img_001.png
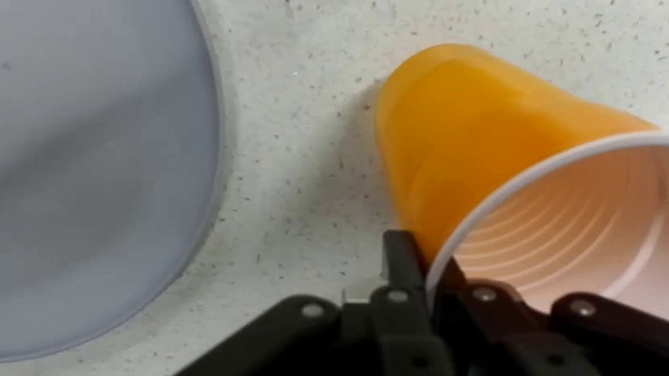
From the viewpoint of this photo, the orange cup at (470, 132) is 16.0 centimeters away.
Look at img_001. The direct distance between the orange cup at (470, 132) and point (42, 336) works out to 25.5 centimeters.
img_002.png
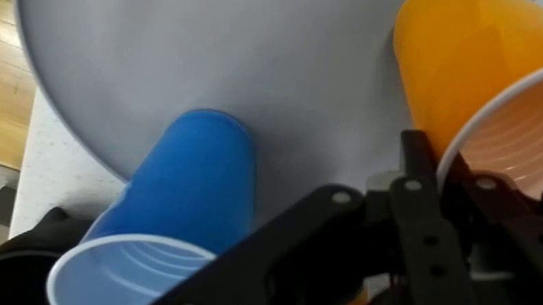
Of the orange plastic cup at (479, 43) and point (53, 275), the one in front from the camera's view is the orange plastic cup at (479, 43).
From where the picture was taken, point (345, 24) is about 26.9 centimeters away.
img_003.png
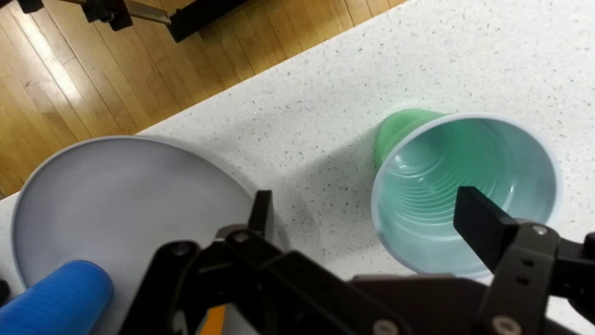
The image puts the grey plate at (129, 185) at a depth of 31.1 centimeters.
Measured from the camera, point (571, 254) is 11.2 centimeters away.
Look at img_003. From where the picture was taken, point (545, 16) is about 25.0 centimeters away.
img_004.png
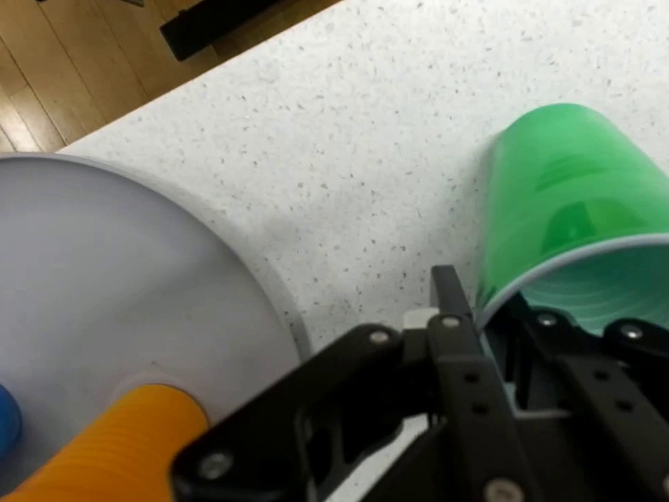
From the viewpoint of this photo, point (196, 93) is 26.2 centimeters away.
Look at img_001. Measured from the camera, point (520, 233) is 21.1 centimeters away.
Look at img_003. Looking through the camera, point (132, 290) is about 34.7 centimeters away.
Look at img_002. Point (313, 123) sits 31.0 centimeters from the camera.
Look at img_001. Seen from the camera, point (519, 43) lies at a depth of 27.3 centimeters.
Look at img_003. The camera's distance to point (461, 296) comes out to 9.0 centimeters.
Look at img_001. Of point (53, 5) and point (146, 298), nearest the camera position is point (53, 5).
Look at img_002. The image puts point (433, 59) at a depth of 16.8 centimeters.
